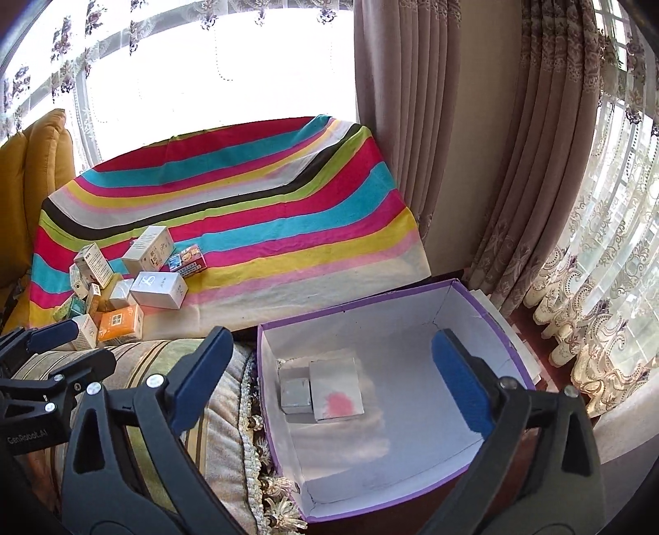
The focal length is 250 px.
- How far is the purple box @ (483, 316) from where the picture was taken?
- 12.2 in
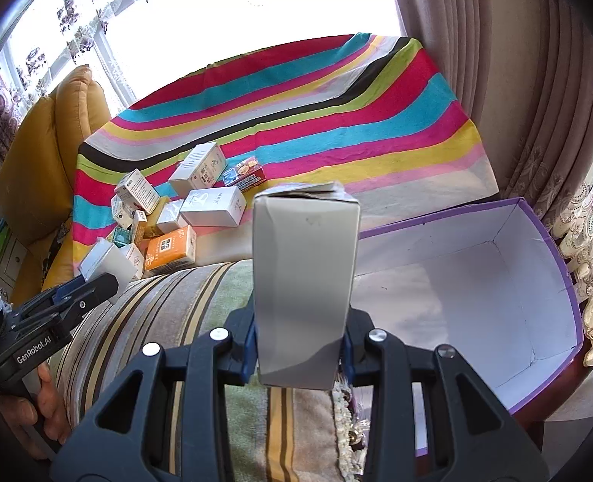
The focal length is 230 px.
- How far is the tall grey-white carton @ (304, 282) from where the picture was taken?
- 3.1 in
